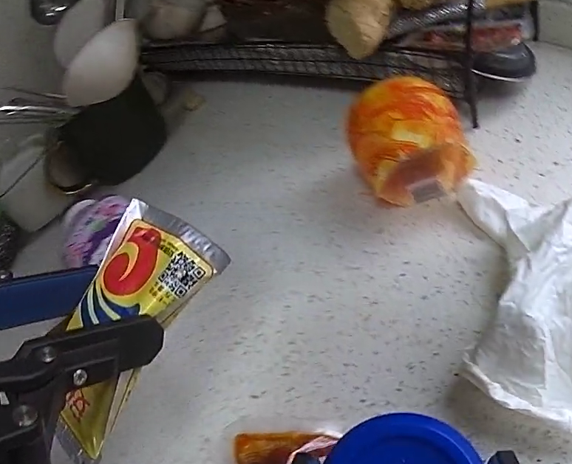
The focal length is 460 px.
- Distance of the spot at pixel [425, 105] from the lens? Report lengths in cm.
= 21.5
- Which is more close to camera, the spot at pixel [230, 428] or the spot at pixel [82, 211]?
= spot at pixel [230, 428]
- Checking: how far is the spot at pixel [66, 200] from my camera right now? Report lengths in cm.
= 39.6
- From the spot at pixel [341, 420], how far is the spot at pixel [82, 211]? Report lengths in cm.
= 22.8
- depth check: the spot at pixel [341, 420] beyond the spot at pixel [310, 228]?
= No.
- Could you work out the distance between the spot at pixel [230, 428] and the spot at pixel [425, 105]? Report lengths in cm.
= 18.8
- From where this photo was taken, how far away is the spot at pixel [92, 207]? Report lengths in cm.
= 28.8
